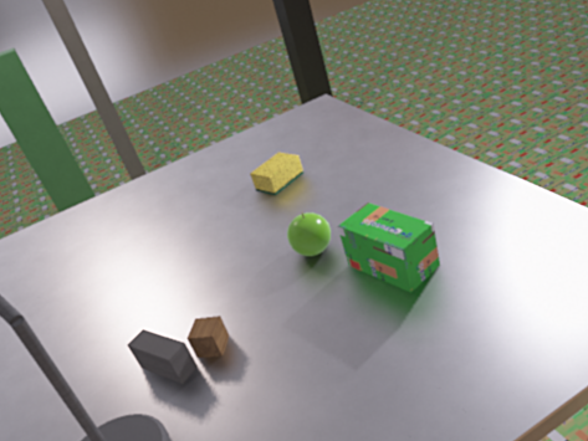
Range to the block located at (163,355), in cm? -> approx. 72.1cm
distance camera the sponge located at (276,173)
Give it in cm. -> approx. 106.8cm
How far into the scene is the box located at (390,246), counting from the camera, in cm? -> approx. 73.2cm
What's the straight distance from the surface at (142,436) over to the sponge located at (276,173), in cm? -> approx. 54.7cm
